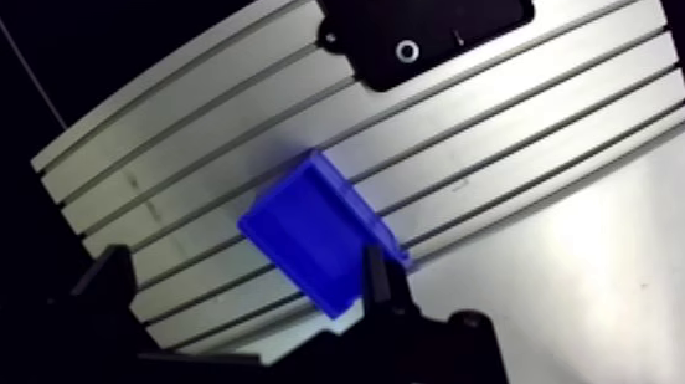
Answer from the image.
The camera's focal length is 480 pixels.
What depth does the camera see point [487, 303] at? Depth: 57.2 cm.
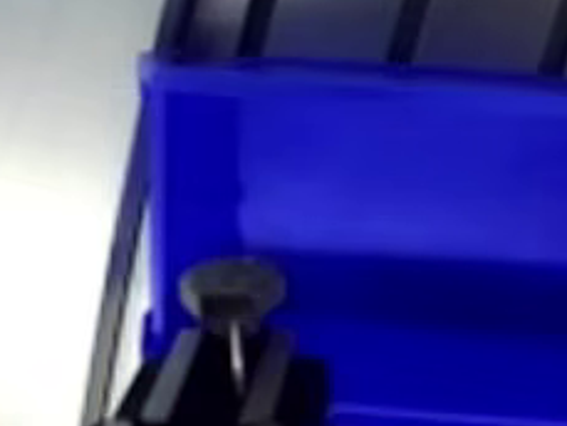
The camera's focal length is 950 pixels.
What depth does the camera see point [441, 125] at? Depth: 31.6 cm.
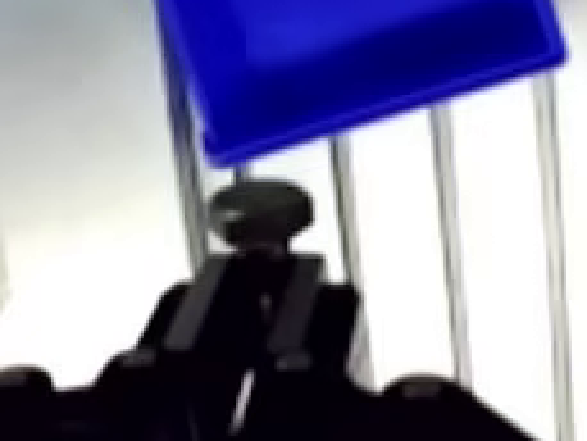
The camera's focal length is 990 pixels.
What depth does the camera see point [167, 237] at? Depth: 49.5 cm.
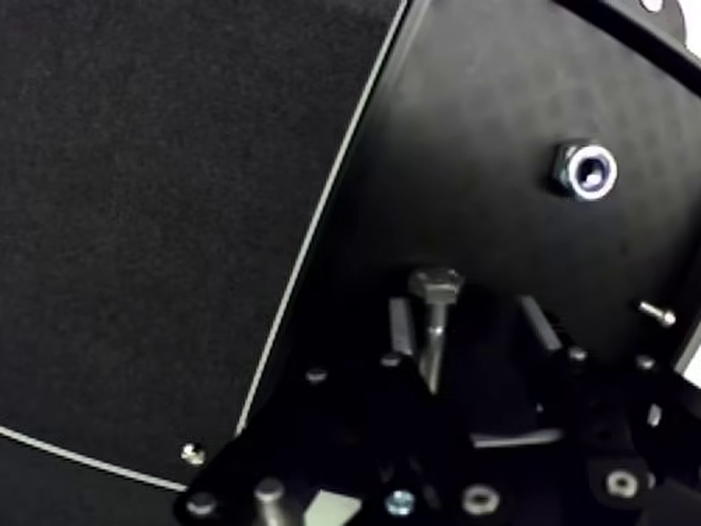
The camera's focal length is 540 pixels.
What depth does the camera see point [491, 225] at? Depth: 17.9 cm.
